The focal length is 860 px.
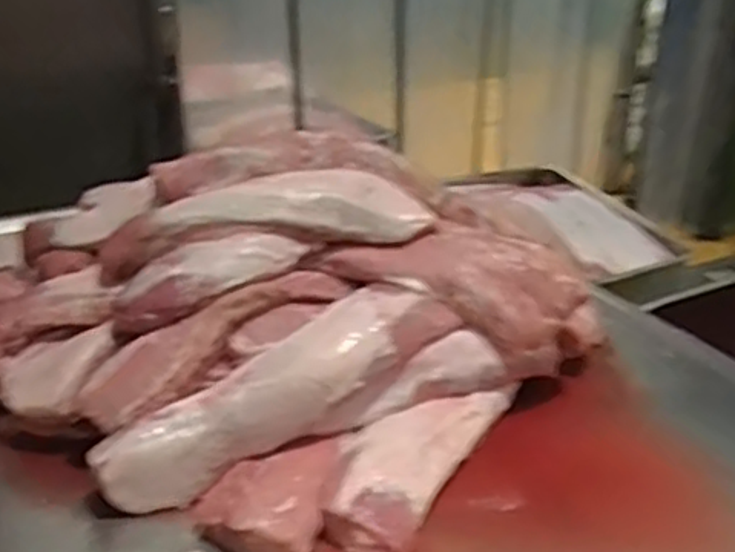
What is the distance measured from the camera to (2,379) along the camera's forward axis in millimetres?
1177

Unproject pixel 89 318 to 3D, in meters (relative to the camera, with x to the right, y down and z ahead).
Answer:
(-0.400, 0.061, 1.240)

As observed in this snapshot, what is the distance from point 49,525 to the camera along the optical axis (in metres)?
1.01

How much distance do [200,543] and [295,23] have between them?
7.021 ft

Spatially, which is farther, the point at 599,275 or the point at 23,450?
the point at 599,275

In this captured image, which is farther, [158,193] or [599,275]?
[599,275]

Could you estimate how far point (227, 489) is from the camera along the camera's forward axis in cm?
104.1

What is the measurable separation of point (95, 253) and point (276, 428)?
42.8cm

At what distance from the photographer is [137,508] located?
1.03m

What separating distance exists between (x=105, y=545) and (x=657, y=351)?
0.90 metres

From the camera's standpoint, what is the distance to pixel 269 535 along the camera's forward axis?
960 millimetres

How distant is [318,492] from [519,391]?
15.69 inches

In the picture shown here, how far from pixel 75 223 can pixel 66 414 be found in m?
0.37

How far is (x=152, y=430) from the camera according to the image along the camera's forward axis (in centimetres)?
104.1

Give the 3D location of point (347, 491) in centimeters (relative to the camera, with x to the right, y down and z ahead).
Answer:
(-2.3, 25.3, 101.2)

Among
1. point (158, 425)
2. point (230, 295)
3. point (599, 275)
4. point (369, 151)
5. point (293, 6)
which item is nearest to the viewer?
point (158, 425)

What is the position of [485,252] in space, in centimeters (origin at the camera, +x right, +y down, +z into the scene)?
(16.5, -3.3, 120.3)

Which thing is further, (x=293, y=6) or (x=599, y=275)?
(x=293, y=6)

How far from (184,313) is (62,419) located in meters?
0.21

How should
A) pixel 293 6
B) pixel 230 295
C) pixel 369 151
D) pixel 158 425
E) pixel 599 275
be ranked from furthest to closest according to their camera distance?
1. pixel 293 6
2. pixel 599 275
3. pixel 369 151
4. pixel 230 295
5. pixel 158 425

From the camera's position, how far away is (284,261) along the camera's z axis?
1218 millimetres

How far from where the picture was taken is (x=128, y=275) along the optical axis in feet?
3.97

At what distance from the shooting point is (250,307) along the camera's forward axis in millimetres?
1167
